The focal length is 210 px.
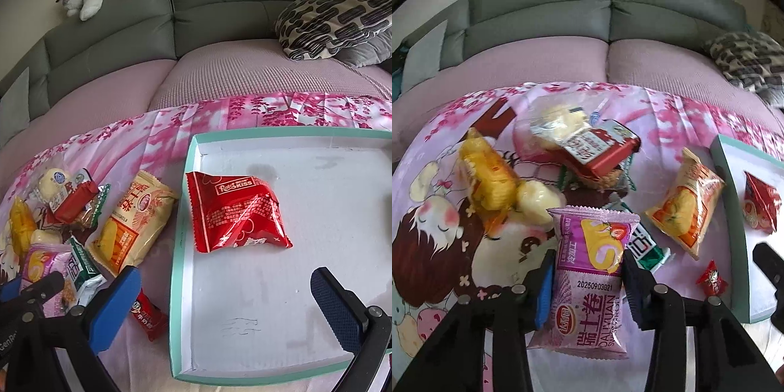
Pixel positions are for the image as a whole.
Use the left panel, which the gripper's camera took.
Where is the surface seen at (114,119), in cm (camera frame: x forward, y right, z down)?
(42.7, -19.4, -17.7)

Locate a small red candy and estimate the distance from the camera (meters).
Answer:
(148, 315), 0.138 meters

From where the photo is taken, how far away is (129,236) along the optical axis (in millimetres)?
172

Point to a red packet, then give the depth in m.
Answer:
(236, 212), 0.130 m

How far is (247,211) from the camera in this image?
0.130 metres

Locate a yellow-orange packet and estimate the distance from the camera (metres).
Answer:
[134, 219], 0.179 metres

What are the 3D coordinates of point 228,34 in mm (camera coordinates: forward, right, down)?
(643, 103, -668)

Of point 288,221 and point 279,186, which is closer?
point 288,221

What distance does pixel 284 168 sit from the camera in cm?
20.1

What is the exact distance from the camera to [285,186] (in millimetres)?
188

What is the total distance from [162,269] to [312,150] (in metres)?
0.206

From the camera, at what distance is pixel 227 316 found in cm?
13.3

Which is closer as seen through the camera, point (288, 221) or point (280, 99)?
point (288, 221)

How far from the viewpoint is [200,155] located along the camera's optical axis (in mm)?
239

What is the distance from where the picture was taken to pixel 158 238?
19.0cm

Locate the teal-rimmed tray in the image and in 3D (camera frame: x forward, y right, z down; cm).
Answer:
(183,205), at (17.4, -1.0, 0.8)

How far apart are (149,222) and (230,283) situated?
0.088 meters

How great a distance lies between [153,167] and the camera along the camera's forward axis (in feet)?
0.829

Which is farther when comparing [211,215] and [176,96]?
[176,96]

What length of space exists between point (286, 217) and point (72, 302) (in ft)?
0.710

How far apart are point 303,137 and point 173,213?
167 millimetres
